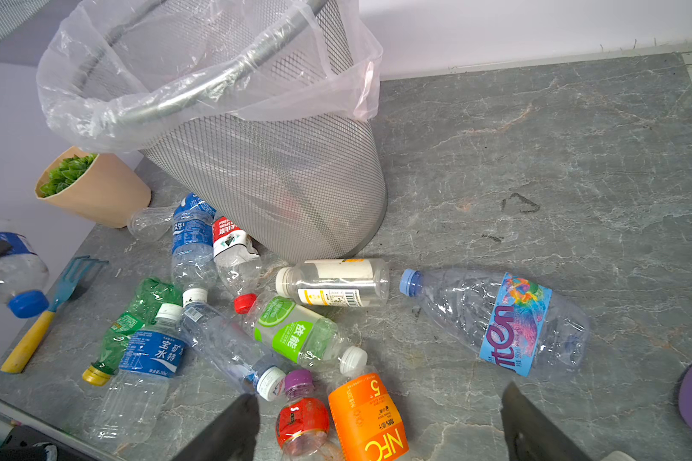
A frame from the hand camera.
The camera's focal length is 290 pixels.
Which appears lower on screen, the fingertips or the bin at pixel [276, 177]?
the fingertips
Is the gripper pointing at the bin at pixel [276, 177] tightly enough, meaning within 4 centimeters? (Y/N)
N
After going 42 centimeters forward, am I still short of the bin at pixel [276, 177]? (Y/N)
N
